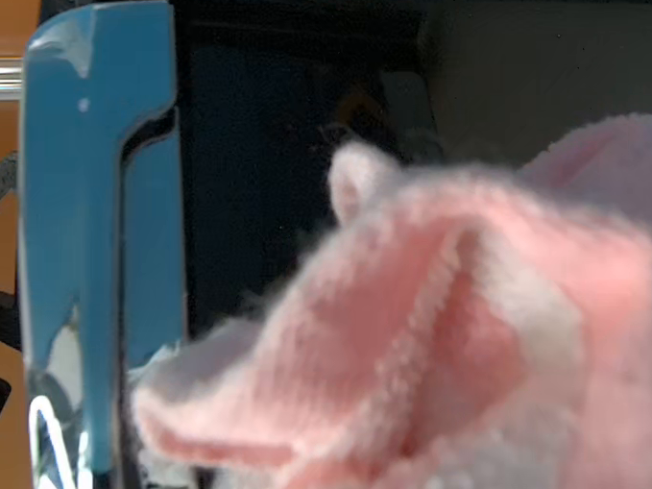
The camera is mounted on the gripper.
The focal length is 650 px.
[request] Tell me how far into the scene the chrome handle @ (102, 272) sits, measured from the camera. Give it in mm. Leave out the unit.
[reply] 129
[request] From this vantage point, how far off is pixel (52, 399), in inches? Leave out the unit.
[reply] 5
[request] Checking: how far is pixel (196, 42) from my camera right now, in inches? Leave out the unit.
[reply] 6
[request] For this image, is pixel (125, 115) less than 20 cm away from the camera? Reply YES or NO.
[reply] YES
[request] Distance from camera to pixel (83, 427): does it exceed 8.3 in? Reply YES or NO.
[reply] NO
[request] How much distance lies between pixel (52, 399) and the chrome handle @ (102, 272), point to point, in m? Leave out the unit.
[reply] 0.02
